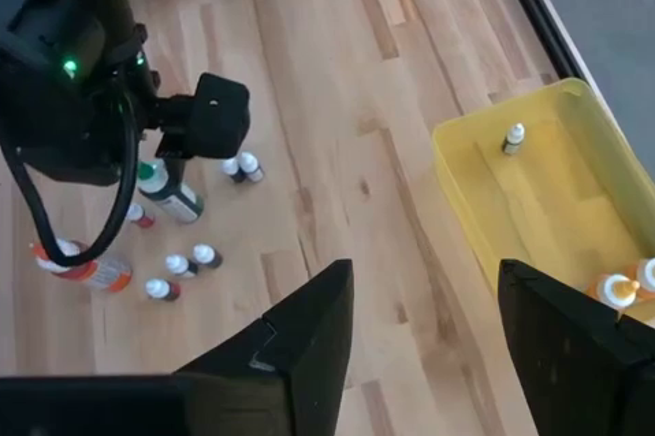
Prompt: Compared with the translucent yellow tray @ column 561, row 205, which side is the small bottle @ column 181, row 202 on in the image, left or right?
Response: left

Prompt: Is moving left what the white cap @ column 156, row 286 must do to come in line with the stationary gripper?
Response: no

Prompt: which way does the white cap @ column 156, row 286 move in the image to get to the small bottle, up or down?
Response: up

Prompt: On screen, is the white cap @ column 156, row 286 positioned down or up compared with the translucent yellow tray @ column 561, row 205?
Response: down

